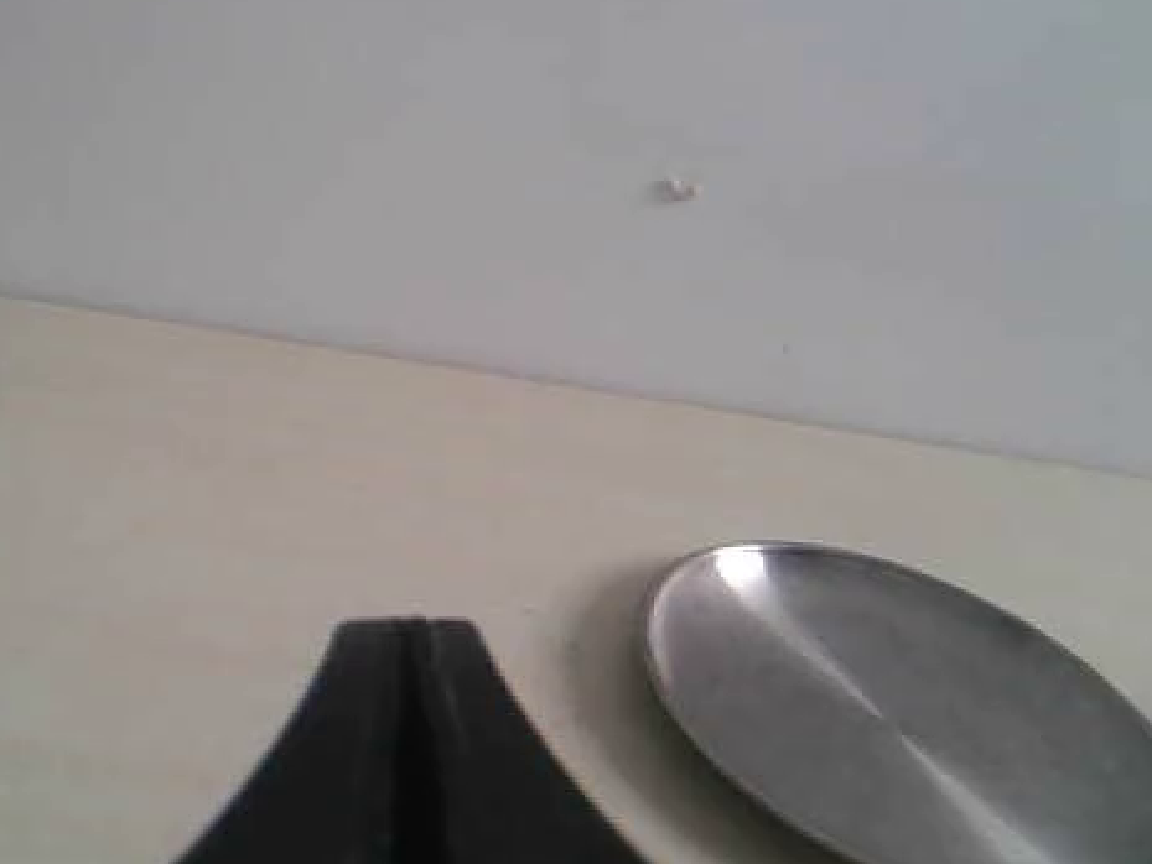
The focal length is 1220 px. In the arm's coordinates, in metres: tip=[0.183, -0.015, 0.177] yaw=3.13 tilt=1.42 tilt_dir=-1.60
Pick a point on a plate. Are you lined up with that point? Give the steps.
Plate: pixel (917, 726)
Going straight down, the gripper lands: below the image
Error right in the image ≈ 0.236 m
Error up in the image ≈ 0.262 m
Image right, in the arm's axes = (cos(yaw), sin(yaw)) = (cos(3.13), sin(3.13)) = (-1.000, 0.012)
Image up, in the arm's axes = (-sin(yaw), cos(yaw)) = (-0.012, -1.000)
Move = error right × image right + error up × image up = 0.236 × (-1.000, 0.012) + 0.262 × (-0.012, -1.000) = (-0.239, -0.259) m
Target = tip + move = (0.183, -0.015) + (-0.239, -0.259) = (-0.056, -0.274) m
Distance to move = √((-0.239)² + (-0.259)²) = 0.352 m
Lined up (within 0.02 m)? 0.352 ≥ 0.02, so no
